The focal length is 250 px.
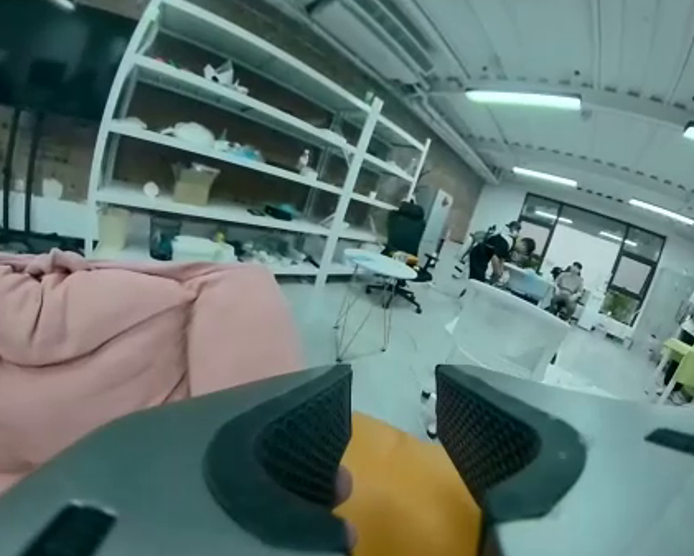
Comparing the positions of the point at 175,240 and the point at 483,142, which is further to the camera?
the point at 483,142

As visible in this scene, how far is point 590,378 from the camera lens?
2.05 meters

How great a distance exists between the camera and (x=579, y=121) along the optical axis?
72.97 inches

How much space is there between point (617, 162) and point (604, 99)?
186.1cm

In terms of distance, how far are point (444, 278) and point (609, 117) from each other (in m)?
3.76

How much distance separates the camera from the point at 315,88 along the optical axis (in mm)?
1870

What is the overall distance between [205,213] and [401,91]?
9.074 ft

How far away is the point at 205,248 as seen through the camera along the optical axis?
1.65m

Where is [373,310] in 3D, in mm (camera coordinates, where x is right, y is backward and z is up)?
(252, -2442, -326)

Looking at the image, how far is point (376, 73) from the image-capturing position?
236.2 cm

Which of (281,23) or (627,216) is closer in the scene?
(281,23)

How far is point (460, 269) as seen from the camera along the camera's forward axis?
5026mm

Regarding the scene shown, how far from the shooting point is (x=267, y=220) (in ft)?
6.66

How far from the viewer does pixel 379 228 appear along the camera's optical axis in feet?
12.25

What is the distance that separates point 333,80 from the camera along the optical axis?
7.458ft

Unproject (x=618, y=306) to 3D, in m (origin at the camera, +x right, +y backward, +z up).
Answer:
(5.541, -3.354, -0.825)

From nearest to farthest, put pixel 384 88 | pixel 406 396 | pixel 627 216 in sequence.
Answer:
pixel 406 396
pixel 384 88
pixel 627 216

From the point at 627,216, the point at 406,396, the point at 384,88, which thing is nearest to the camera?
the point at 406,396

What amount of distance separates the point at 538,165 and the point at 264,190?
4957 millimetres

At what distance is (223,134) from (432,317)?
2.72 metres

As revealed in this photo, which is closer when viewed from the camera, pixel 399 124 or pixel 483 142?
pixel 399 124

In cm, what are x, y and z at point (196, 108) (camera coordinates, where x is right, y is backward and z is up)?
(-133.2, -171.8, 135.9)

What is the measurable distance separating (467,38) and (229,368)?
2.98 m
